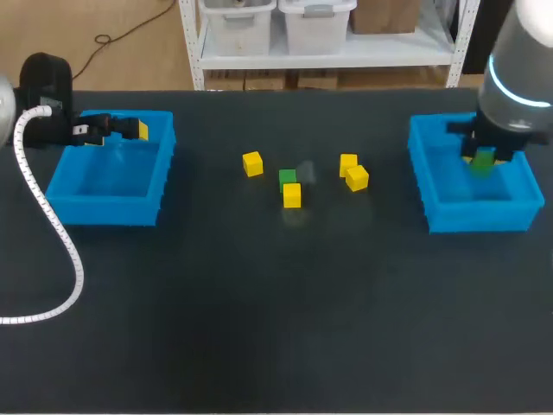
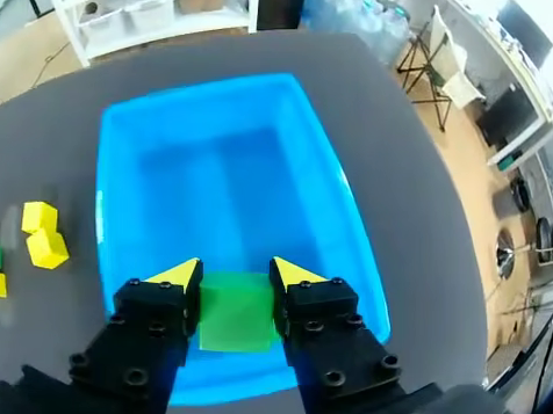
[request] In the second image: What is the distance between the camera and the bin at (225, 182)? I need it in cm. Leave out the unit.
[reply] 22.4
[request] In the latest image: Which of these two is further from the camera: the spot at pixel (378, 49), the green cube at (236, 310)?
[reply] spot at pixel (378, 49)
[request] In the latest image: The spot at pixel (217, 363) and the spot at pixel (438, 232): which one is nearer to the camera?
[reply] spot at pixel (217, 363)
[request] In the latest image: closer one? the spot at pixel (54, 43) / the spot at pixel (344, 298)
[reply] spot at pixel (344, 298)
